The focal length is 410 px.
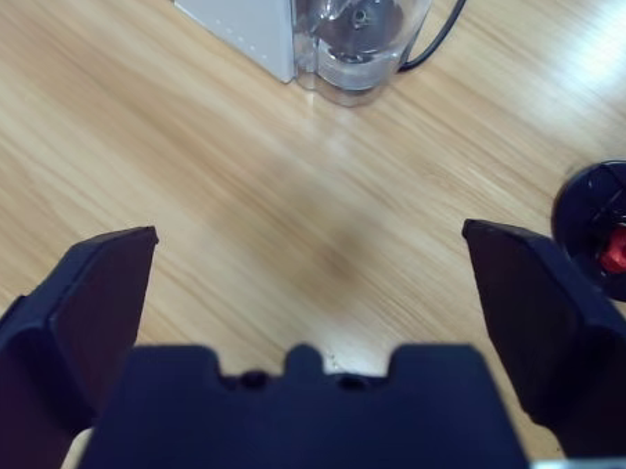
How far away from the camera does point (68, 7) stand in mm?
358

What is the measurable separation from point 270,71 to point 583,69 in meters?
0.263

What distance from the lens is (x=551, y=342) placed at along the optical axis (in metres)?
0.081

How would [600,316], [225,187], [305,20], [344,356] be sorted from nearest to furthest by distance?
[600,316]
[305,20]
[344,356]
[225,187]

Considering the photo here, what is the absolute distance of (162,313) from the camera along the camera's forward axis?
0.307 m

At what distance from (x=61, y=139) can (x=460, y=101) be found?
1.079 ft

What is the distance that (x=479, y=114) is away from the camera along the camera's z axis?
345 mm

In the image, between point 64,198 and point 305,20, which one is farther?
point 64,198

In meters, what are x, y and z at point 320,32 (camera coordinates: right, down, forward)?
(0.005, -0.133, 0.275)

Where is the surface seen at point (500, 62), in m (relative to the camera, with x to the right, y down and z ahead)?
(0.157, -0.144, 0.354)

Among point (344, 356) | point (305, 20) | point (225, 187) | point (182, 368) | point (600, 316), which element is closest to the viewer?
point (182, 368)

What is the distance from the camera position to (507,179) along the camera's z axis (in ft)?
1.095

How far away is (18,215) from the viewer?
0.320 metres

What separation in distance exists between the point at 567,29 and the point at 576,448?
393mm

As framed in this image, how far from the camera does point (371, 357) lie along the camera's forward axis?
0.303m

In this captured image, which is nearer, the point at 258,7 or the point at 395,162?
the point at 258,7

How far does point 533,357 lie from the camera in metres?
0.087

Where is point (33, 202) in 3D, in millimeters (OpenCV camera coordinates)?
(-222, -25, 322)

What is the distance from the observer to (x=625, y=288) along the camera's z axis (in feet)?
1.008

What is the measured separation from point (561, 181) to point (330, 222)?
0.187 m

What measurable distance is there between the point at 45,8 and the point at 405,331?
410mm

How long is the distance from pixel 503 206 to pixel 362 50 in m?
0.163
